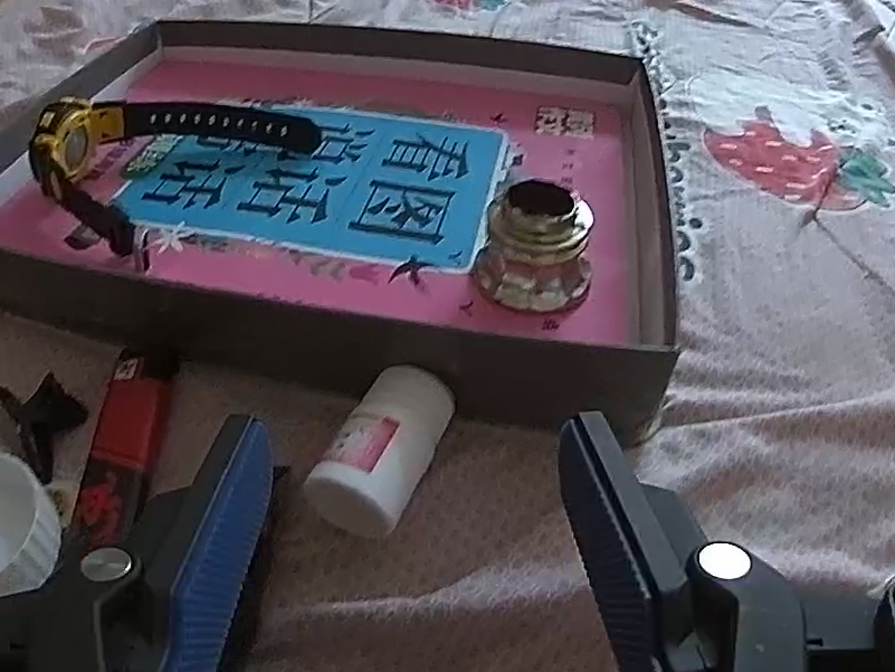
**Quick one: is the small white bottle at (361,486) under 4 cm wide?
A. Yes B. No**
A.

